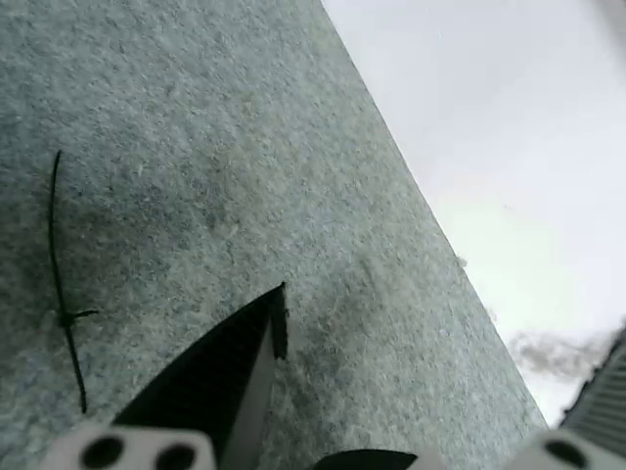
point column 533, row 78 depth estimate - 391 mm.
camera depth of point column 562, row 94 - 382 mm.
point column 295, row 424 depth from viewpoint - 219 mm.
point column 615, row 121 depth from viewpoint - 367 mm.
range to point column 483, row 166 - 428 mm.
point column 342, row 195 minus point column 47, row 158 depth - 160 mm.
direct distance point column 533, row 78–point column 562, row 94 - 28 mm.
